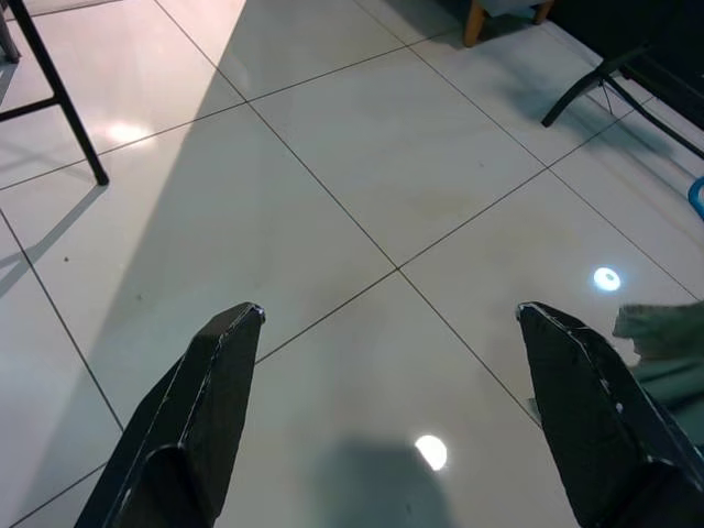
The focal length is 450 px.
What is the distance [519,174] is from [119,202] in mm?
903

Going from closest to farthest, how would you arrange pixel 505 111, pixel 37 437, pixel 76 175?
pixel 37 437 → pixel 76 175 → pixel 505 111

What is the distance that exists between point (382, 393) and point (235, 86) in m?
0.762

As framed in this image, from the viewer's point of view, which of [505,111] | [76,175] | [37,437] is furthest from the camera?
[505,111]

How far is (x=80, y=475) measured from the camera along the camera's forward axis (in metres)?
0.630

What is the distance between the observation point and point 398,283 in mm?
886

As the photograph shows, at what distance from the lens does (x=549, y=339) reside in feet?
0.320

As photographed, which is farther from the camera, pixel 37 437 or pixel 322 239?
pixel 322 239

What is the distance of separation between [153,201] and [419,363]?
1.941 feet

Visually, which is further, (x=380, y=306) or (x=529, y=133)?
(x=529, y=133)

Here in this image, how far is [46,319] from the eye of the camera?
2.385 ft

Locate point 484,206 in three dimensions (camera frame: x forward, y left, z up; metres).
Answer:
(1.033, -0.292, 0.129)

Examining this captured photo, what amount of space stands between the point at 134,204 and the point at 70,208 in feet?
0.376

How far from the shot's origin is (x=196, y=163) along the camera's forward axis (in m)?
0.921

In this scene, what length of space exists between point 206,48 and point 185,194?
0.441 m

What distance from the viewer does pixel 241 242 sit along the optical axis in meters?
0.857

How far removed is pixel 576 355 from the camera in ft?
0.279

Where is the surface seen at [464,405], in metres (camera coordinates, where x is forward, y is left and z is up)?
(0.790, -0.189, -0.253)

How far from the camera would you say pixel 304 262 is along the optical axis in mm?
863

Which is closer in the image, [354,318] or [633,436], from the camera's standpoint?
[633,436]

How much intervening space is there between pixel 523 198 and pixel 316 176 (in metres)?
0.497

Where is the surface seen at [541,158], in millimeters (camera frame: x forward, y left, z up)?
(1163, -479, 268)

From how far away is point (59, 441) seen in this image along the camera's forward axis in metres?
0.644
